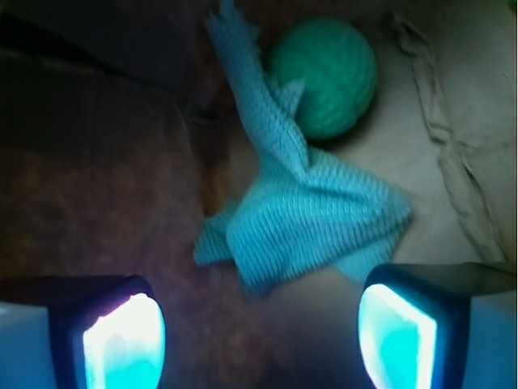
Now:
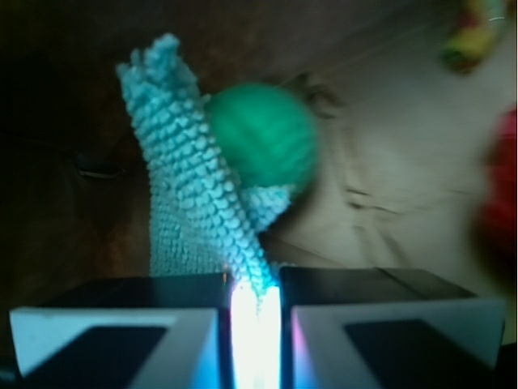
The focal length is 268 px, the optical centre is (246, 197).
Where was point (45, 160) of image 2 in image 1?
[165, 107]
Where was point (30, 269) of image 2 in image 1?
[162, 193]
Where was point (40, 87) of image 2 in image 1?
[159, 46]
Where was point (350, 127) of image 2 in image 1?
[439, 64]
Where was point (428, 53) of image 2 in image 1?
out of view
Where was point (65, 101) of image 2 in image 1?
[179, 56]
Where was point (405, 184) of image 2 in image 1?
[493, 121]
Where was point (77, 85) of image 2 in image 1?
[187, 41]
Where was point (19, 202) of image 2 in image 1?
[151, 141]
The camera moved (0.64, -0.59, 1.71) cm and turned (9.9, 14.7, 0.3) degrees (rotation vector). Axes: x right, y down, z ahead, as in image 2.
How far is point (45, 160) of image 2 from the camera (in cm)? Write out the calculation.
Same point in image 1: (165, 107)
Lens distortion: too large to triangulate
Depth by eye ≈ 8.7 cm
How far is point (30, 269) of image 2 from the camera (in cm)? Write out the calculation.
Same point in image 1: (162, 193)
Lens distortion: too large to triangulate
Depth by eye ≈ 7.6 cm
